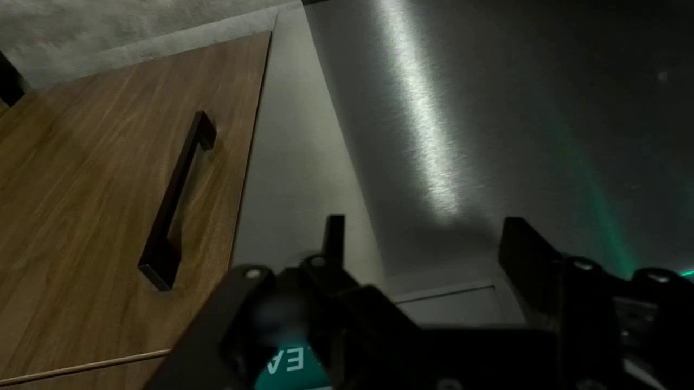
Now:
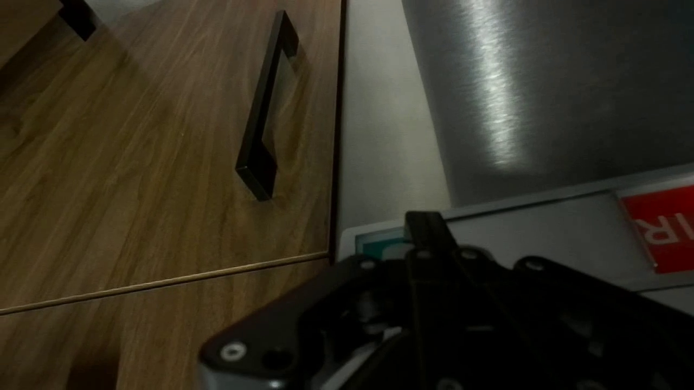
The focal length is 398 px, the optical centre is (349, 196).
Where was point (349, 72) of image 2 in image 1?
[251, 176]
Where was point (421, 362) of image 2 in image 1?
on the gripper
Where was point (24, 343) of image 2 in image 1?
out of view
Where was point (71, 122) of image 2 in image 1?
out of view
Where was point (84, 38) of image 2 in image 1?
[10, 103]
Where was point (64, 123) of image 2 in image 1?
out of view
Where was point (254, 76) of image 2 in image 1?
[172, 166]
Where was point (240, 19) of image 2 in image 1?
[167, 106]
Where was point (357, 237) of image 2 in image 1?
hidden
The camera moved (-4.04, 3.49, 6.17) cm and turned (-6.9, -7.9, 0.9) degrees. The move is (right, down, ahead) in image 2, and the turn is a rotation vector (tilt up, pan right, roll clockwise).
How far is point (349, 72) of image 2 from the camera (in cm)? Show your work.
In image 1: (251, 176)
Lens distortion: small
With the camera's turn undone = (251, 176) rotated by (6.9, 7.9, -0.9) degrees = (306, 130)
Shift in y = 130 − 72 = 58 px
Pixels from centre = 130 − 196 = -66 px
Depth = (focal length × move down − pixels from centre × move ahead) / shift = (398 × 3.49 − (-66) × 6.17) / 58 = (1389.02 − (-407.22)) / 58 = 1796.24 / 58 = 31.0 cm
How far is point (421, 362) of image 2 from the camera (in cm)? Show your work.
In image 1: it moves with the camera, so can't triangulate
Depth ≈ 7.5 cm
